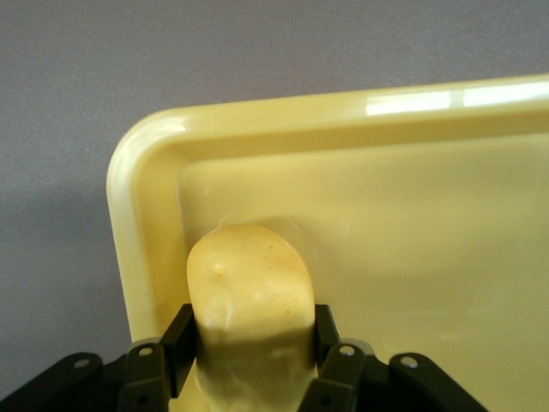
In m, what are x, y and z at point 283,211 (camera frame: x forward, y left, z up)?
(0.184, -0.004, -0.001)

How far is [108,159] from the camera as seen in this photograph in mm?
186

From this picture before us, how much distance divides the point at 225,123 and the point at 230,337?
0.094 metres

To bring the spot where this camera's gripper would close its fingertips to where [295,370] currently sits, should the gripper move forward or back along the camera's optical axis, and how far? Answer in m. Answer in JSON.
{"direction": "back", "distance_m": 0.030}

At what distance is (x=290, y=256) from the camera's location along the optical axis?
14.8 cm

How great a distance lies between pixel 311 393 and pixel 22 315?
8.12 inches

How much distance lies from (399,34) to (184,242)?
159mm

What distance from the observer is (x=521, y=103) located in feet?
0.477

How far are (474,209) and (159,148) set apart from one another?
168 millimetres

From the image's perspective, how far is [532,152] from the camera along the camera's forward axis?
6.78 inches

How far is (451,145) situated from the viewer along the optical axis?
0.174m

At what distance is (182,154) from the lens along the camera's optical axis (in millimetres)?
170

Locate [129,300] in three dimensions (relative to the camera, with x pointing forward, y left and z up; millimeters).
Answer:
(172, 77, -48)

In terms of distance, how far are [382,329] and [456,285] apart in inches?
1.93

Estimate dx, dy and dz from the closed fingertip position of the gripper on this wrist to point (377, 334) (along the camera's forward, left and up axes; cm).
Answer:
(3.0, -6.9, -1.1)

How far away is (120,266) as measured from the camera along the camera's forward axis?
16.9 centimetres

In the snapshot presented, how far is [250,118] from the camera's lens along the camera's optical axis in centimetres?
15.3

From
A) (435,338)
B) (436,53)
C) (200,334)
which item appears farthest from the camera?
(435,338)

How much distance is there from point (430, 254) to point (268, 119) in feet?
0.380

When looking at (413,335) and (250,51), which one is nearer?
(250,51)

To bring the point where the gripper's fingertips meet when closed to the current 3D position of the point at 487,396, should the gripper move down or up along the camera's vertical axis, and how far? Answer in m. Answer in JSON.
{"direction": "down", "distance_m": 0.049}

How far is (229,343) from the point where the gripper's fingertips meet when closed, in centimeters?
3.5

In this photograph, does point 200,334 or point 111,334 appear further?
point 111,334

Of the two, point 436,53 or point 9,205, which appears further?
point 9,205

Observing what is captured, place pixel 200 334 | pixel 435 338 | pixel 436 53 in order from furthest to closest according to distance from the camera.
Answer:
pixel 435 338 → pixel 436 53 → pixel 200 334

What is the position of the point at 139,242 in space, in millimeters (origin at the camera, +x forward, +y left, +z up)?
(168, 70, -17)

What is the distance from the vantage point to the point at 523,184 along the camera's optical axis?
6.91 inches
